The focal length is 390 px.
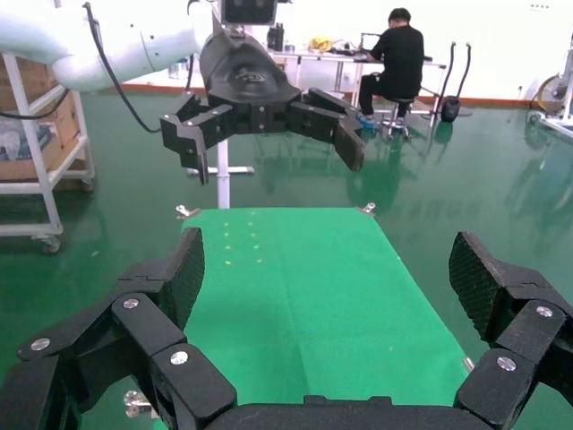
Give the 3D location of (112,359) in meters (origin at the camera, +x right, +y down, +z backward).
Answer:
(-0.043, 0.035, -0.097)

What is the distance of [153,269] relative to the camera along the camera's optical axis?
11.9cm

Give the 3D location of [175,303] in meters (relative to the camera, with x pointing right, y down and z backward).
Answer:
(-0.033, 0.026, -0.117)

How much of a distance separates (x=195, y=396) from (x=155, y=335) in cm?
2.2

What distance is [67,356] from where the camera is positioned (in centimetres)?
8.8

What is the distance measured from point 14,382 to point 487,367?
9.4cm

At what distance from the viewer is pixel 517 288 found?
4.28 inches

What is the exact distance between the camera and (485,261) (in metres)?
0.122

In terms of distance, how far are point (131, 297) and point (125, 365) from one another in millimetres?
17

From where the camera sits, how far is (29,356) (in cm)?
8.5

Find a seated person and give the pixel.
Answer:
[397,62]

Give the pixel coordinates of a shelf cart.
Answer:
[42,170]

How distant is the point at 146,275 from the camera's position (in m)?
0.116

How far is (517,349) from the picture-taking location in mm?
83

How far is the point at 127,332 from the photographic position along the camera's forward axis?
93 millimetres

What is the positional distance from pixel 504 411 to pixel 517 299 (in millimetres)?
46
